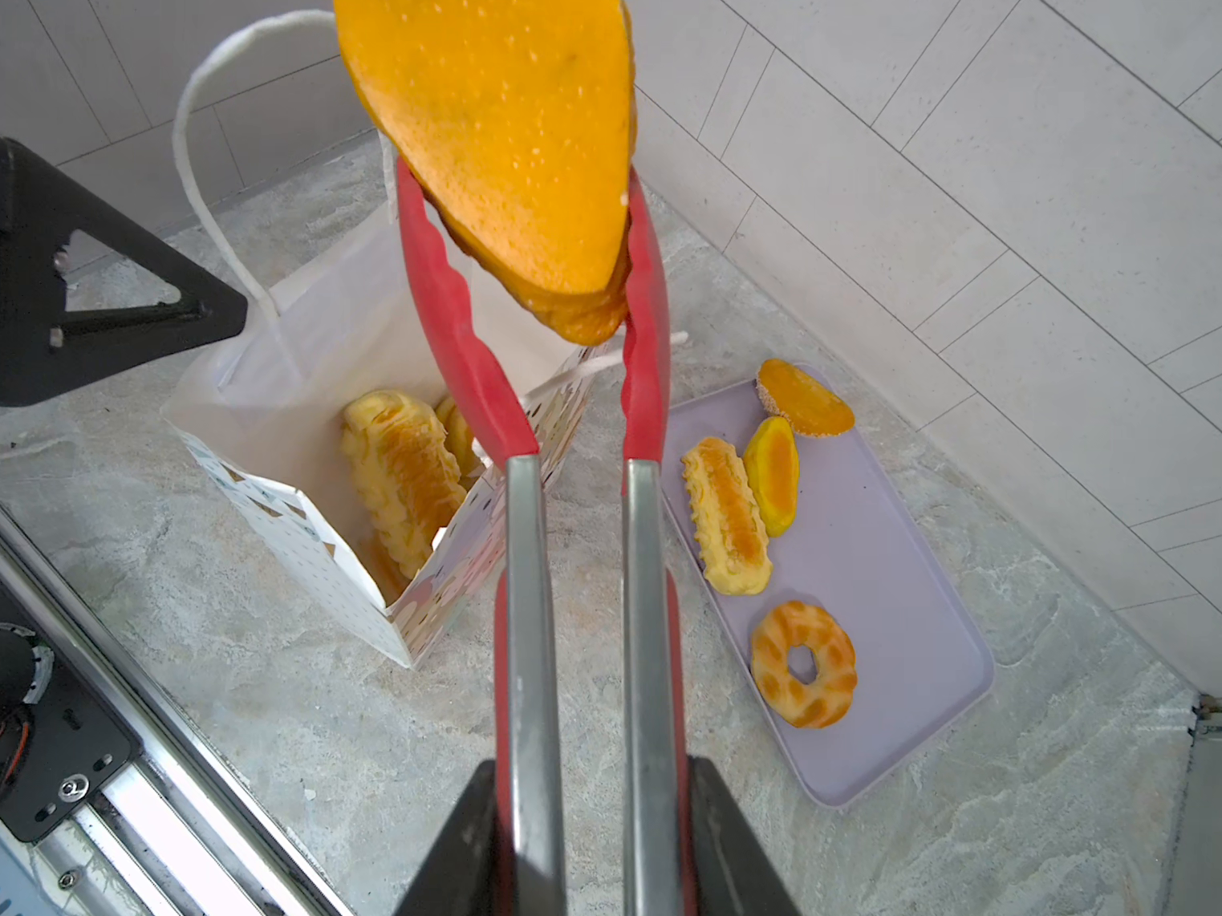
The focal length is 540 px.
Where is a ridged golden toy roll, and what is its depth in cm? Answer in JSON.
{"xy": [731, 530], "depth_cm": 50.0}
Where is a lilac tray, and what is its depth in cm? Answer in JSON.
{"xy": [854, 560], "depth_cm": 57.4}
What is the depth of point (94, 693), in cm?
37.6
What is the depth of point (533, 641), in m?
0.084
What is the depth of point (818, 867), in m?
0.459
